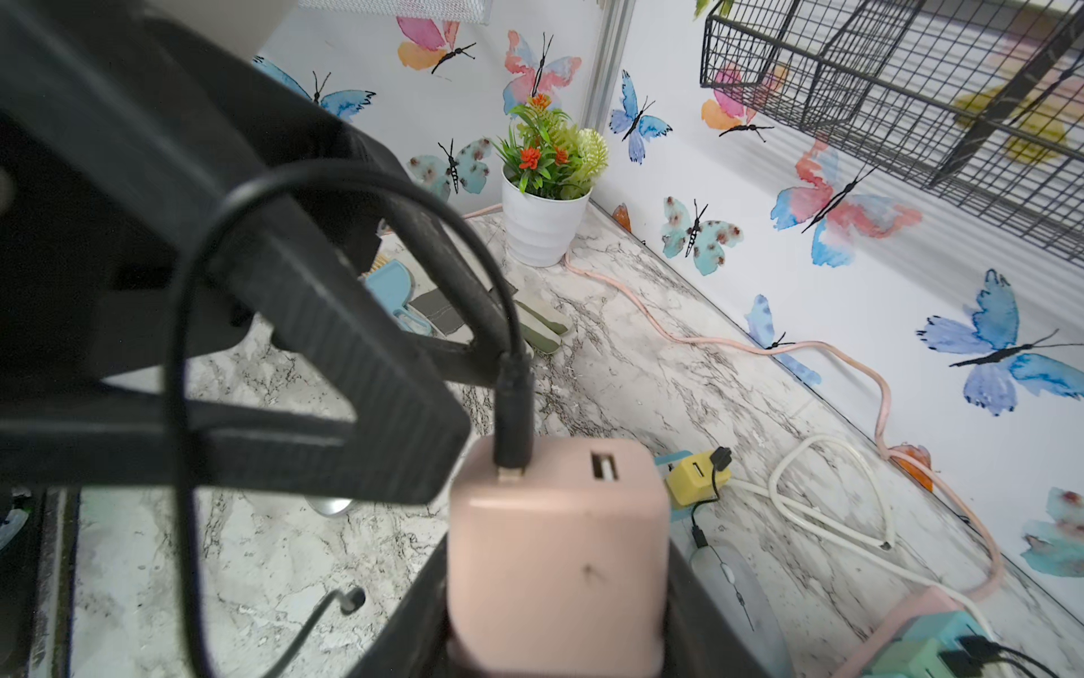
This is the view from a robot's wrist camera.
<question>Which is farther from the spot the photo was taken from, the yellow charger at (686, 481) or the potted plant at (555, 156)? Format: JSON</question>
<answer>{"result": "potted plant"}</answer>
<question>width check, the potted plant at (555, 156) vs 200 millimeters: is it wider
Format: JSON</question>
<answer>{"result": false}</answer>
